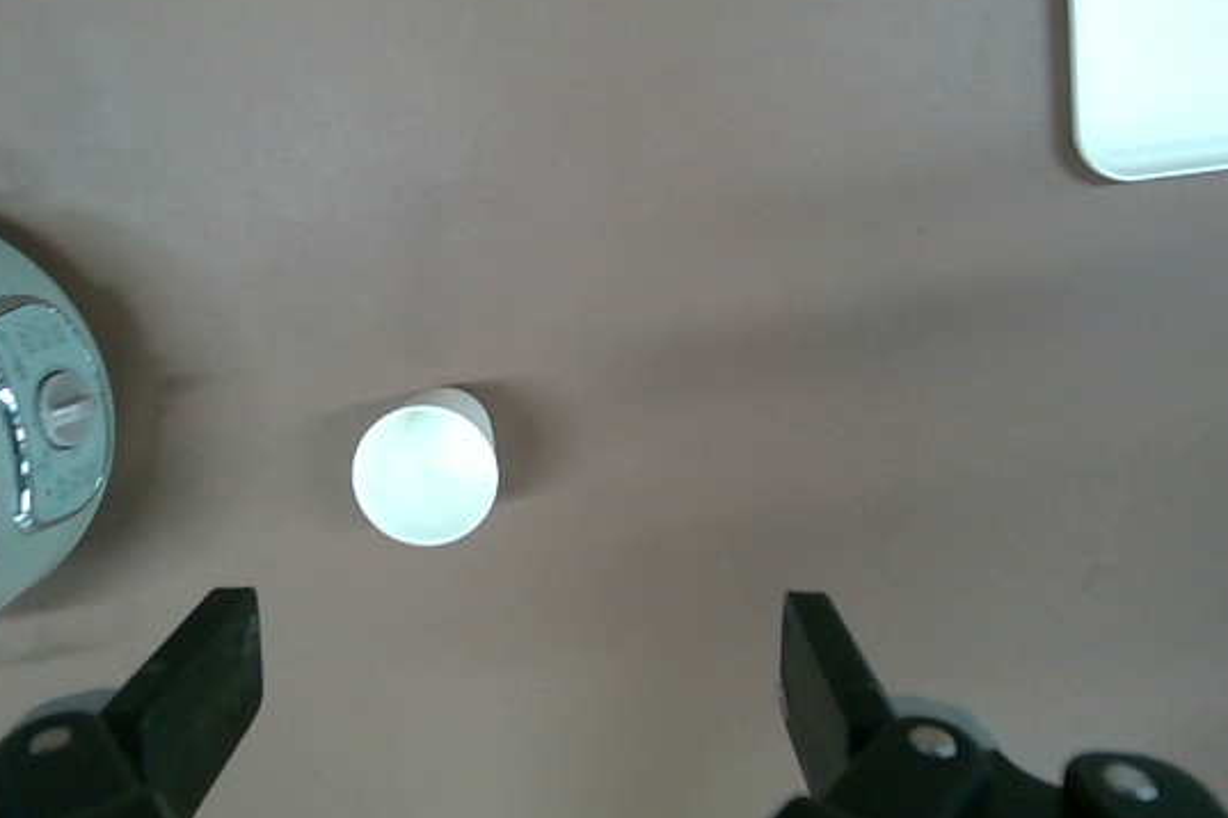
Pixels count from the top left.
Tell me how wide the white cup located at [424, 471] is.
approx. 7.6 centimeters
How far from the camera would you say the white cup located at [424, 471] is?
approx. 47.8 centimeters
